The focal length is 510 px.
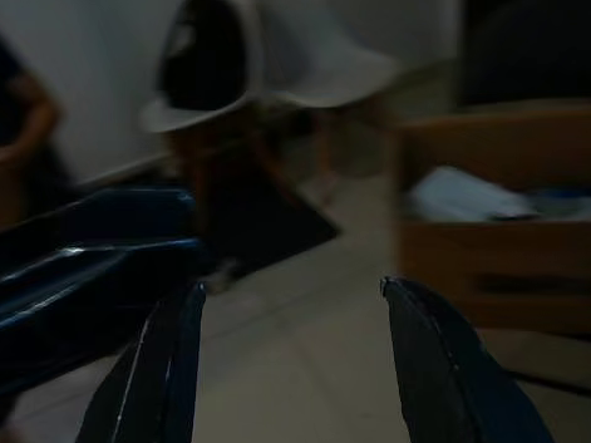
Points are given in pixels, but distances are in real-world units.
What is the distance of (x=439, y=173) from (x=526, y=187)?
0.139 metres

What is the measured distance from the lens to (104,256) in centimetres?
10.1

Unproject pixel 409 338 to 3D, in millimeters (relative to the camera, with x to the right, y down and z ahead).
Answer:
(22, 23, 103)

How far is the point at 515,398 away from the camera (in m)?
0.074

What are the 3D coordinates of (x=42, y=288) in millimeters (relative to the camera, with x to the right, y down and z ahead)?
(-51, 13, 99)

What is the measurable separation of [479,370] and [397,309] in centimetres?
4.0

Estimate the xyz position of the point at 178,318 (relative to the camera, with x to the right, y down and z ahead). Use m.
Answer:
(-0.021, 0.018, 0.092)

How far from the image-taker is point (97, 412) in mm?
74

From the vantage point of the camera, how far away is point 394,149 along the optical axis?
78.5 centimetres

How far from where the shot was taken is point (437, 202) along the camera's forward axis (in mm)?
797

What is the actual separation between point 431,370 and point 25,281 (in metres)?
0.079

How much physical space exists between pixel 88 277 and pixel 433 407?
2.69 inches

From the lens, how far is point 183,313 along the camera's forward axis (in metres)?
0.095

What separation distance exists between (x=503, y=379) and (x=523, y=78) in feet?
2.876

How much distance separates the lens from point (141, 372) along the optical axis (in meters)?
0.077

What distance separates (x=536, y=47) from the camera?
838 mm

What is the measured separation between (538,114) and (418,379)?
0.807 metres

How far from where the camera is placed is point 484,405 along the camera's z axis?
0.237ft
